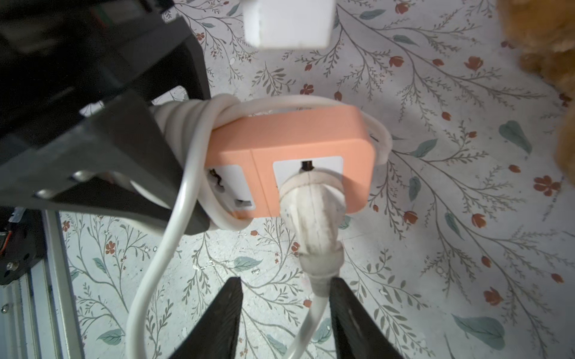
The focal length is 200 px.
Q: Straight-line distance, gripper fingertips to the strip @ (295, 136)? I need it in centimeters. No need to be exact.
A: Approximately 7 centimeters
